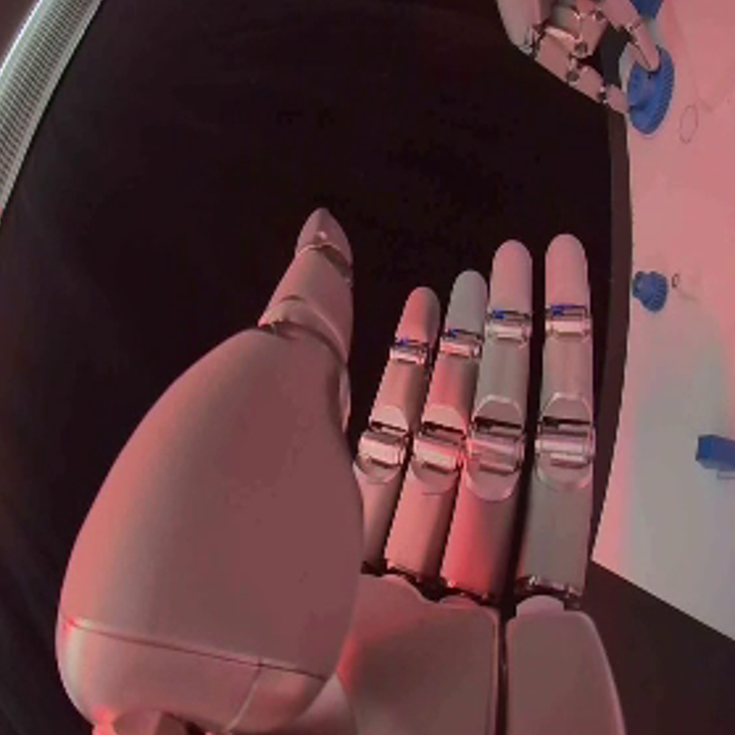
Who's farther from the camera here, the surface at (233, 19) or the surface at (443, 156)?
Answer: surface at (233, 19)
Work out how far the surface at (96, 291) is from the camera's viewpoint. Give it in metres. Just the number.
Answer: 0.621
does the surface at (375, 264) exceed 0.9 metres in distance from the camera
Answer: no
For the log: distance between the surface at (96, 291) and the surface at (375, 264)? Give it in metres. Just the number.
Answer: 0.589
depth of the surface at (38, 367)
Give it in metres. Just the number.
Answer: 0.603
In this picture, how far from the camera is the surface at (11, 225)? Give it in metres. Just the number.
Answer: 0.692
